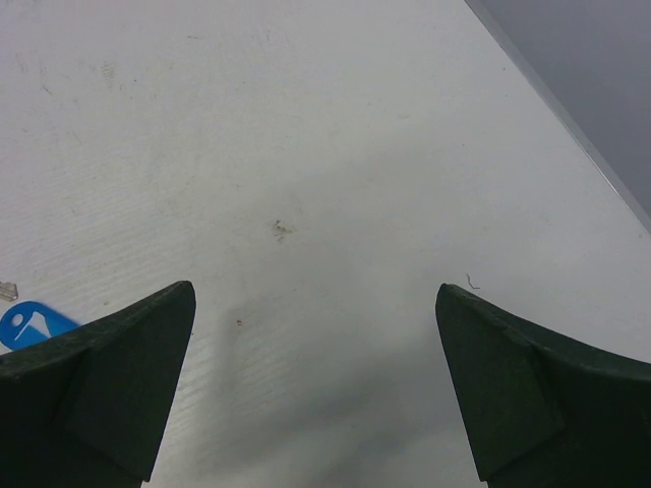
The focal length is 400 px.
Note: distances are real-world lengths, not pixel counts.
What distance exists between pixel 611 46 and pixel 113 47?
306mm

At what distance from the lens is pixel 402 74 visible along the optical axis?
0.252m

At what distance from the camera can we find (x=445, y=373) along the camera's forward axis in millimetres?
191

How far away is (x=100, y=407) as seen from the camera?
0.085 m

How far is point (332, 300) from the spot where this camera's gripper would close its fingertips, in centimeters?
5.2

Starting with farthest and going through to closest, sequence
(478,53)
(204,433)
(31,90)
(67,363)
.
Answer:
1. (478,53)
2. (31,90)
3. (204,433)
4. (67,363)

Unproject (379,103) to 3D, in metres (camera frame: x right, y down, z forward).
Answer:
(0.034, -0.085, 0.243)

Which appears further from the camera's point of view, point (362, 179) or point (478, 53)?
point (478, 53)

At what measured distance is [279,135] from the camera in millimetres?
230

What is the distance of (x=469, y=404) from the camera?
0.387 feet

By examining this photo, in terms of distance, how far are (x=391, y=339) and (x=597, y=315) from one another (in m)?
0.111

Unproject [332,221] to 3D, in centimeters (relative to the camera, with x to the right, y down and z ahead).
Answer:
(0.5, -1.1, 21.4)

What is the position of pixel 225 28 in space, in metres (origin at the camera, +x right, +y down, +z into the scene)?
(-0.063, -0.137, 0.256)

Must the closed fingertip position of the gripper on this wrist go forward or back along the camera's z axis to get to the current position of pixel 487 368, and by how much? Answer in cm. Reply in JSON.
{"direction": "back", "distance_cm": 4.4}

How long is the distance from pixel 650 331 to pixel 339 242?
0.168 meters

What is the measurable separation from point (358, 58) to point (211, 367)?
20.3 cm

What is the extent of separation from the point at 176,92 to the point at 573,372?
9.43 inches

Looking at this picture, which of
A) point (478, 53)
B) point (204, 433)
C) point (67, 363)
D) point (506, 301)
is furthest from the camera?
point (478, 53)

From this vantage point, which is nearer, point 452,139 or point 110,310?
point 110,310

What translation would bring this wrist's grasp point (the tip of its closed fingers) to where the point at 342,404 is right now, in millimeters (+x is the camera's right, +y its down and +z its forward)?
(12, 55, 34)

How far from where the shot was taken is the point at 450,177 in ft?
0.750

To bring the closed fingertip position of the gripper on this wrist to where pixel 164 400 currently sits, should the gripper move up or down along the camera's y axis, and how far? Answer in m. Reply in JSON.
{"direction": "down", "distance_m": 0.029}

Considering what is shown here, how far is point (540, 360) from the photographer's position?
8.1 centimetres

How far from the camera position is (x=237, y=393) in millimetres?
182

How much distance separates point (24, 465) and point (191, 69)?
8.99 inches

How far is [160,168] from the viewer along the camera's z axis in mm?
218
